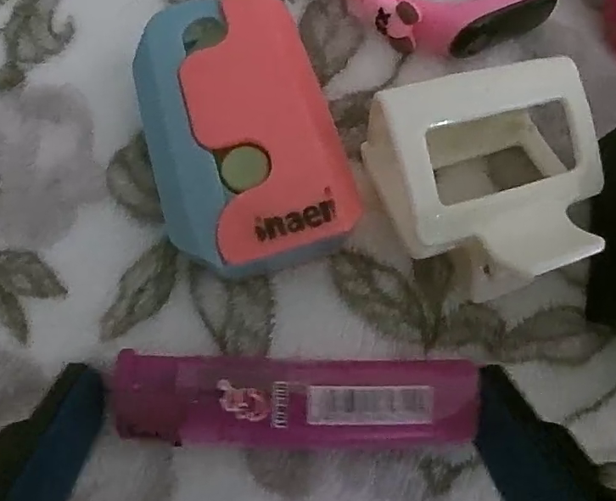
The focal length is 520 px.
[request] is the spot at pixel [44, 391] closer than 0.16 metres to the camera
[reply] yes
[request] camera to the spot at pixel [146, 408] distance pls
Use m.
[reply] around 0.11 metres
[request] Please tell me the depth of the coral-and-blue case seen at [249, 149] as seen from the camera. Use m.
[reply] around 0.11 metres
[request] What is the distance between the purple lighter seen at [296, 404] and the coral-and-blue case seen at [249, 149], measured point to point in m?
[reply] around 0.06 metres
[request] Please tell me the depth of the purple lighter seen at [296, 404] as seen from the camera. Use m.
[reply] around 0.11 metres
